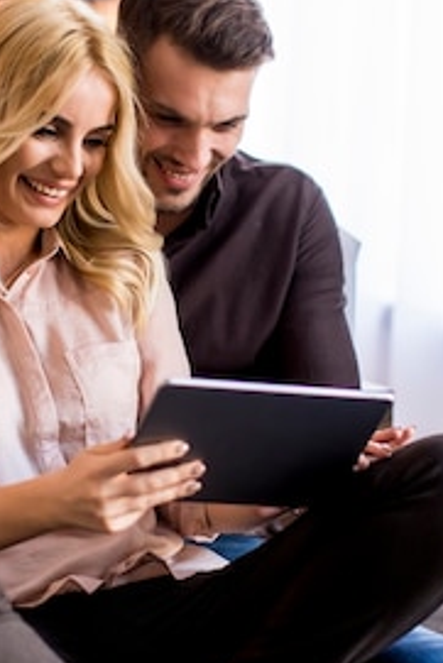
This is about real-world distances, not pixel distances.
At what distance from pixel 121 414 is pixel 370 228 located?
169 cm

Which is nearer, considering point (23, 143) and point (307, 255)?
point (23, 143)

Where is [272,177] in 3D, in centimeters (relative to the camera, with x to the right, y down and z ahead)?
(6, -18, 206)

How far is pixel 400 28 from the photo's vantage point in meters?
3.33

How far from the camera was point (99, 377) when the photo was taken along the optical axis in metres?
1.79

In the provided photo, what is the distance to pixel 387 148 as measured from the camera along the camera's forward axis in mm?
3375

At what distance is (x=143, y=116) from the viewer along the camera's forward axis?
6.14ft

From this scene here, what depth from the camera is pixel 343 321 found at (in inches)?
80.3

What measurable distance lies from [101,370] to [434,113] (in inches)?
60.9

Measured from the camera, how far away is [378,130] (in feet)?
11.1

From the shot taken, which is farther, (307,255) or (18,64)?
(307,255)

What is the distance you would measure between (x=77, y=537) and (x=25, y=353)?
19 centimetres

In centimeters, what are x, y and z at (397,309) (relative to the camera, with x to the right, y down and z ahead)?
(32, -4, 331)

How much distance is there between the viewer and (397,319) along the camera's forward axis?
3.32 metres

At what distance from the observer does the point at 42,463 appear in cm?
175

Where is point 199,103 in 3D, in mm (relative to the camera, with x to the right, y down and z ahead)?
(-23, -236, 1862)

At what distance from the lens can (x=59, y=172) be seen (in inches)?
68.1

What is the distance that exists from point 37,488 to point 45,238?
0.34m

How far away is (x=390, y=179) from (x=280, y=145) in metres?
0.40

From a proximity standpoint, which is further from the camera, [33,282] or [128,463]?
[33,282]

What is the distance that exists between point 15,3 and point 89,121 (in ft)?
0.46
